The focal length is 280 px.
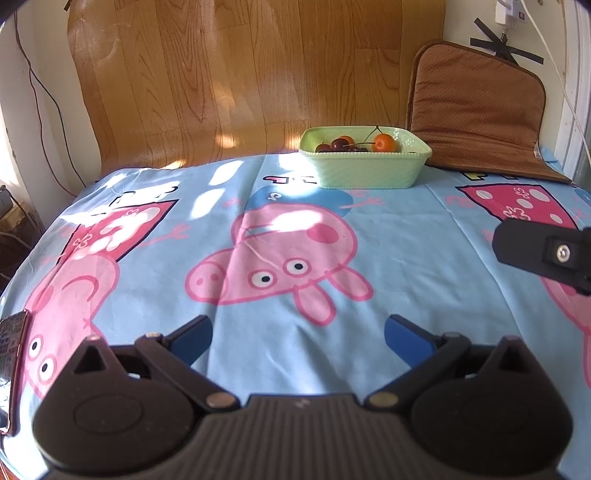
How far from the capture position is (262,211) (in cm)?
31.5

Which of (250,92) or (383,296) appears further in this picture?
(250,92)

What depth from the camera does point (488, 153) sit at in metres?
0.447

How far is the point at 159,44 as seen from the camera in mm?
362

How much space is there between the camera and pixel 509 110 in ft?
1.359

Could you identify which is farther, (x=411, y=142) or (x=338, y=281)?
(x=411, y=142)

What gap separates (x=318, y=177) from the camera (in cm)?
34.5

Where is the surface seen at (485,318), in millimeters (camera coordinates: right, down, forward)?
(143, 51, 176)

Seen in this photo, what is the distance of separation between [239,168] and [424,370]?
42.8 cm

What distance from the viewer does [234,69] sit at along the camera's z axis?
0.414m

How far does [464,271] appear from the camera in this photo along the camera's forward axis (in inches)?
8.46

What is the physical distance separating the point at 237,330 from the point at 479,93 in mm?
599

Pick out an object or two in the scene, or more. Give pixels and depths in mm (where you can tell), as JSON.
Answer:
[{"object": "brown padded cushion", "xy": [476, 107], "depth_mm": 426}, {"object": "wood-pattern sheet", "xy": [236, 77], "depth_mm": 427}, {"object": "phone", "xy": [12, 365]}, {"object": "pale green rectangular dish", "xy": [365, 168], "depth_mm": 317}]

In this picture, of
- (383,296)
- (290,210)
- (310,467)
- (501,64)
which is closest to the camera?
(310,467)

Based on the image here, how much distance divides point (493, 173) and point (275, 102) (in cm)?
42.1

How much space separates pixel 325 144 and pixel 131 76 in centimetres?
43.6

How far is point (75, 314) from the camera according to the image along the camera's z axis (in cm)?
20.6

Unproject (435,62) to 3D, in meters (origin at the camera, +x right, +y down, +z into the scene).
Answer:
(0.251, -0.360, 0.379)
